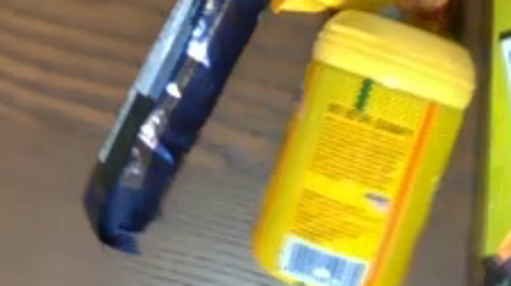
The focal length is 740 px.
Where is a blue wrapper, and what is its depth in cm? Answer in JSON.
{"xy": [221, 3], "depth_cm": 26.6}
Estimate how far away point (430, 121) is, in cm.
23.9
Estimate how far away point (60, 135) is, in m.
0.299
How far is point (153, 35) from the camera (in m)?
0.294
